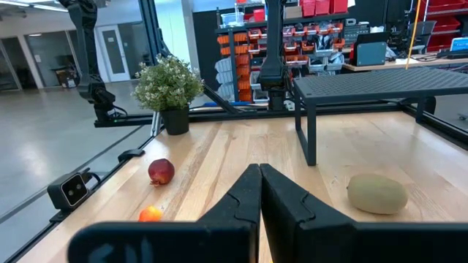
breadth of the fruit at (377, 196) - 5.0 centimetres.
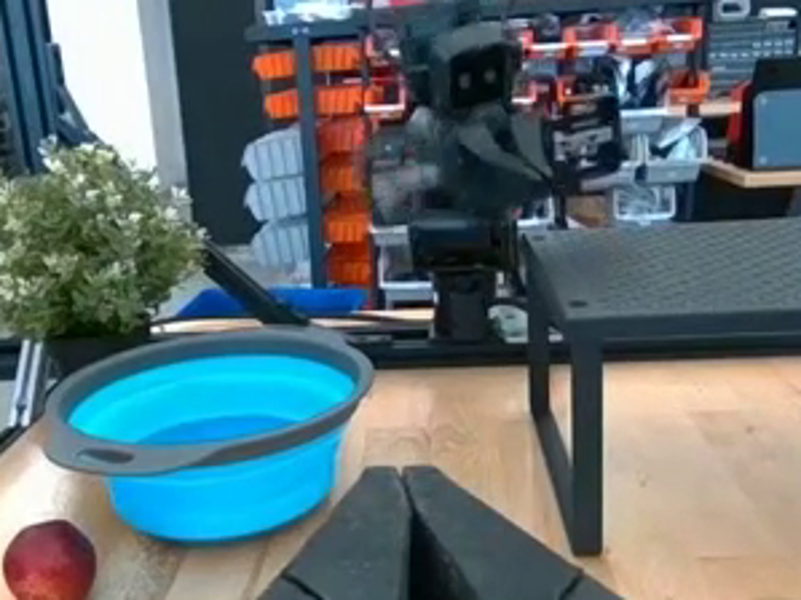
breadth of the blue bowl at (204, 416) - 16.1 centimetres.
